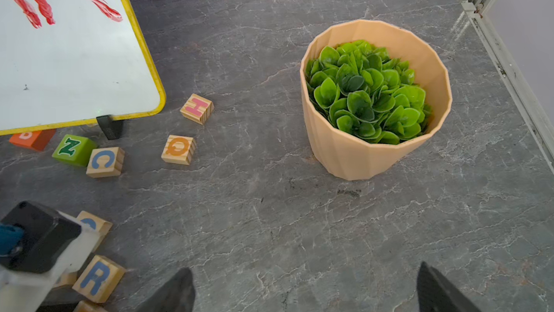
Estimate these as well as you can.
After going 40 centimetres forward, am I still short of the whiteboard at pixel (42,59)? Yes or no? No.
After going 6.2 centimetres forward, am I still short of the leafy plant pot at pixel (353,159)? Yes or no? Yes.
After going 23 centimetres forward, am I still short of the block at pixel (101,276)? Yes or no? No.
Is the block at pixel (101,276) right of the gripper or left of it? Left.
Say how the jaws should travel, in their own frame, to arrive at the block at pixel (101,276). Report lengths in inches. 7.8 inches left / 5.4 inches down / 4.1 inches forward.
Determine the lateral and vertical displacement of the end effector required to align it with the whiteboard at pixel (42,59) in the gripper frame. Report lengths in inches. 10.9 inches left / 1.4 inches up.
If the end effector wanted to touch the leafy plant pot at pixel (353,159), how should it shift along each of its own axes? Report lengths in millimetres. 43 millimetres right / 33 millimetres down / 139 millimetres forward.
